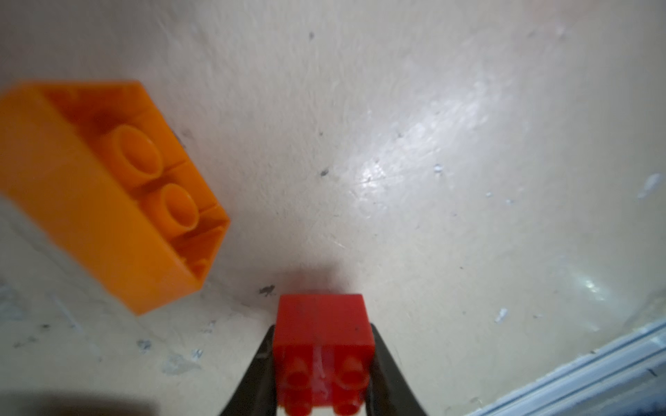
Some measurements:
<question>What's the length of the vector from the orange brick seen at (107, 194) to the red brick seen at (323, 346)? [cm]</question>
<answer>I get 6.8 cm.</answer>
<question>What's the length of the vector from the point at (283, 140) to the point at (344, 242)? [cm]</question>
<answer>I get 4.4 cm.</answer>
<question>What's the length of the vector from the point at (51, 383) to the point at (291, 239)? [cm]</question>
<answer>I get 13.7 cm.</answer>
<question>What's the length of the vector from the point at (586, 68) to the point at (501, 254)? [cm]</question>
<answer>I get 7.1 cm.</answer>
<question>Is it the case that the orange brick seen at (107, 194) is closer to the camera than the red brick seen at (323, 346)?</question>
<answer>yes</answer>
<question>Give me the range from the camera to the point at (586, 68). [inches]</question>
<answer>The point at (586, 68) sits about 3.0 in away.</answer>
